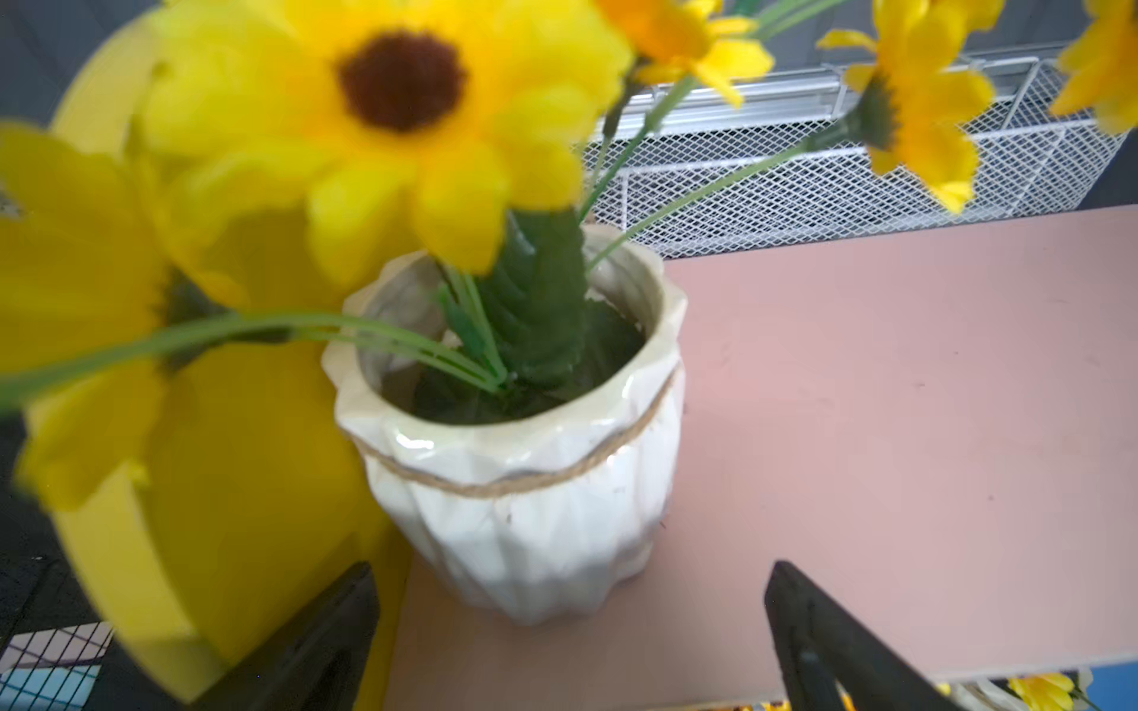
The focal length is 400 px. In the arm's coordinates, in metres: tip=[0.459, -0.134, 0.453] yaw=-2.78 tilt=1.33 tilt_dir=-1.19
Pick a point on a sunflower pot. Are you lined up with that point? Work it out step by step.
Sunflower pot: at (530, 522)
Where the gripper would land if it went straight down: (569, 580)
Error right in the picture ~ -0.007 m
Error up in the picture ~ 0.002 m
Picture right, in the arm's axes = (cos(yaw), sin(yaw)) = (cos(-2.78), sin(-2.78)) = (-0.935, -0.354)
Picture up, in the arm's axes = (-sin(yaw), cos(yaw)) = (0.354, -0.935)
Move = error right * picture right + error up * picture up = -0.007 * (-0.935, -0.354) + 0.002 * (0.354, -0.935) = (0.007, 0.001) m
Goal = tip + move = (0.459, -0.134) + (0.007, 0.001) = (0.466, -0.133) m
Length of the move = sqrt(0.007**2 + 0.001**2) = 0.007 m
Lined up (within 0.02 m)? 0.007 < 0.02, so yes
